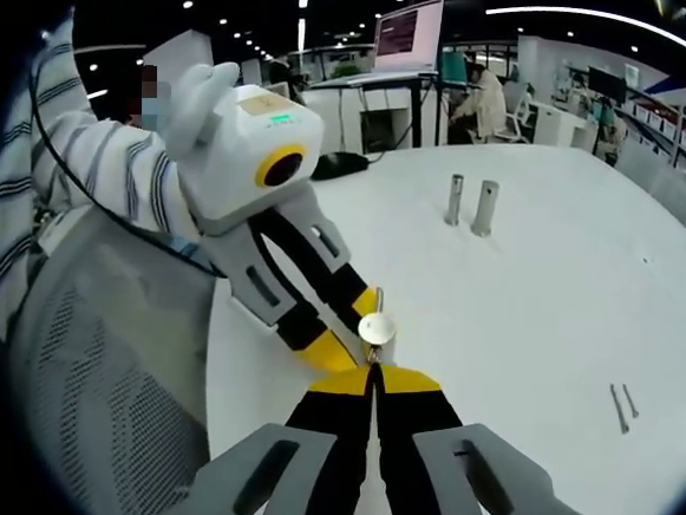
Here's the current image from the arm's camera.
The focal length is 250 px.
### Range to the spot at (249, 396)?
6.3 in, roughly.

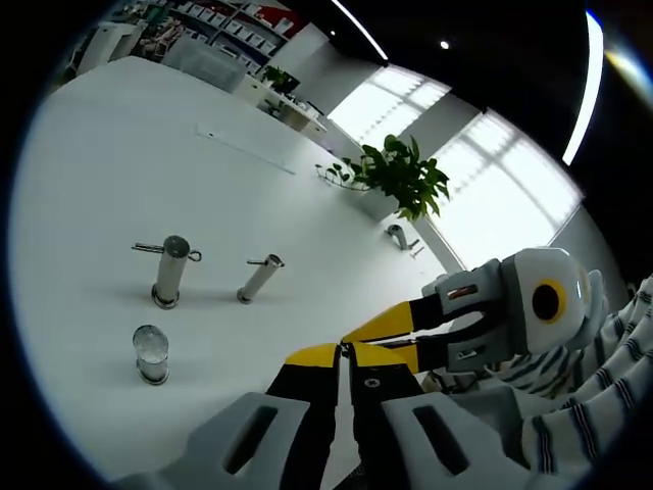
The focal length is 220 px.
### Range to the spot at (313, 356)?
3.7 in, roughly.

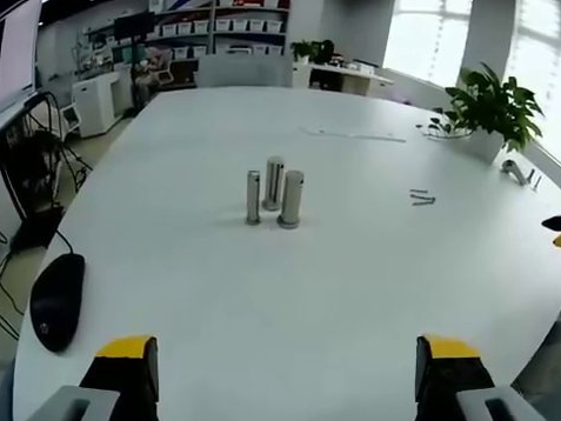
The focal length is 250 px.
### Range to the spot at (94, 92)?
85.9 in, roughly.

